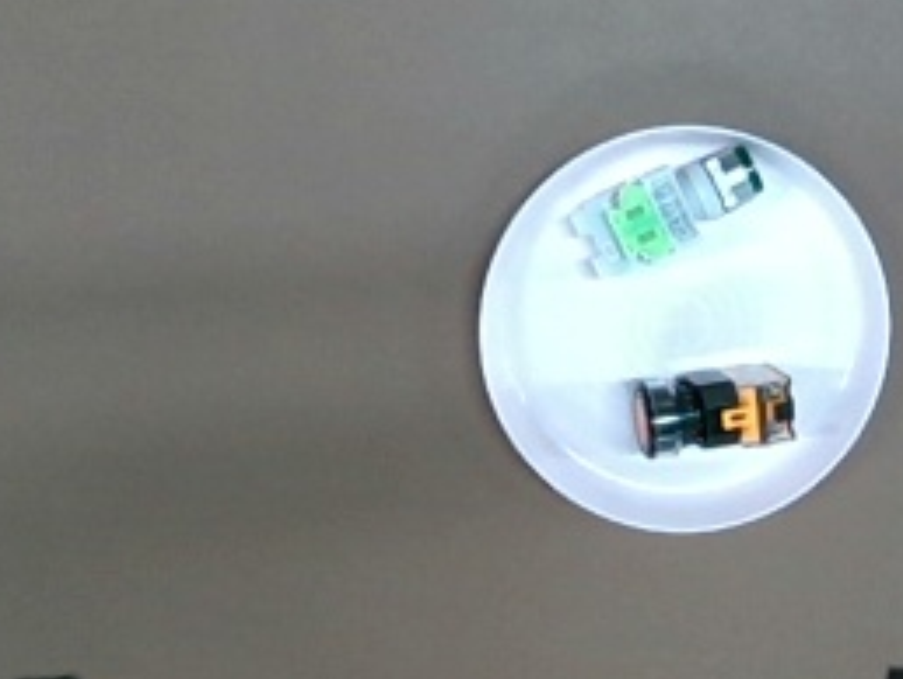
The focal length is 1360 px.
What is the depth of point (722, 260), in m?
0.619
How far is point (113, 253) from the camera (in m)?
0.613
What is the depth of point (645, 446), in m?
0.595
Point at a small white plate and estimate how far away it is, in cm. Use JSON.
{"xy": [782, 285], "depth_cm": 62.0}
